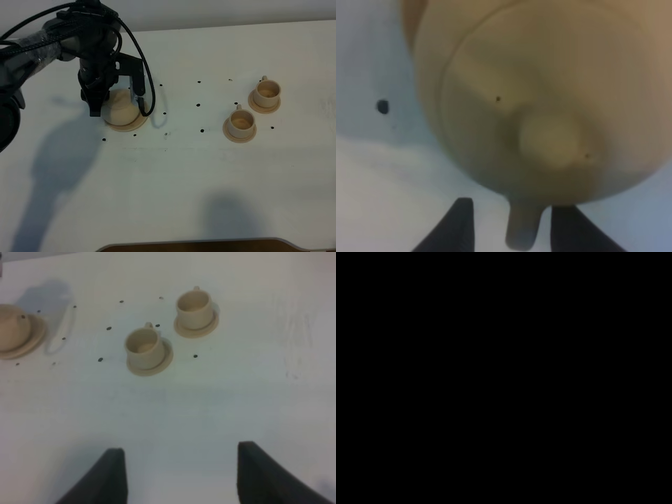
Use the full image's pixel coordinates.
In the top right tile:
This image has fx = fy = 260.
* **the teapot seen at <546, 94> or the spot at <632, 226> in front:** The teapot seen at <546, 94>.
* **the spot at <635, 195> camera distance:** 18.6 centimeters.
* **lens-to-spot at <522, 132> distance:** 7.8 centimeters.
